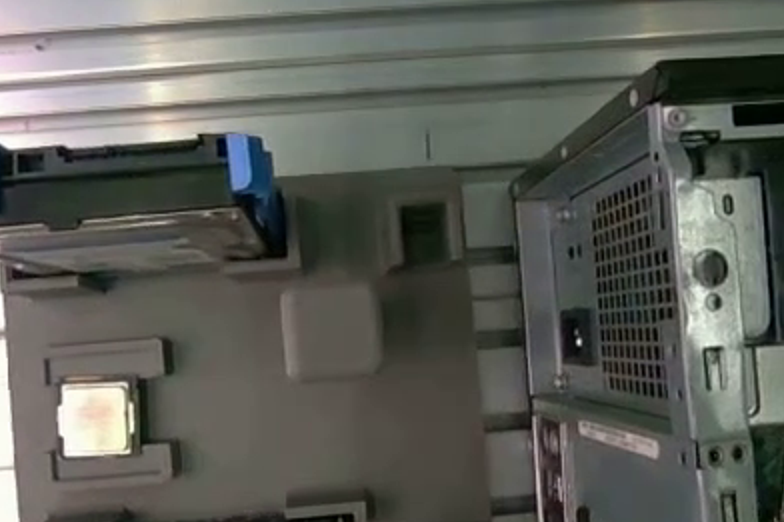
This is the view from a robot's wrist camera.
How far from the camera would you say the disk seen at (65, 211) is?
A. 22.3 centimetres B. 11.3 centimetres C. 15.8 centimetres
A
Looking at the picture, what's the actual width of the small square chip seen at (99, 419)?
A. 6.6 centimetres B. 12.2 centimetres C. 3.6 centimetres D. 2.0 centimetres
C
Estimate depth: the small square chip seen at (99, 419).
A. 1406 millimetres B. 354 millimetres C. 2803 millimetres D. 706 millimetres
B
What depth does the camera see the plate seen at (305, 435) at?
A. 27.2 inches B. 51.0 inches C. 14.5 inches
C
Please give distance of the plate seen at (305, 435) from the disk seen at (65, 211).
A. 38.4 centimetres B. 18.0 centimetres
B
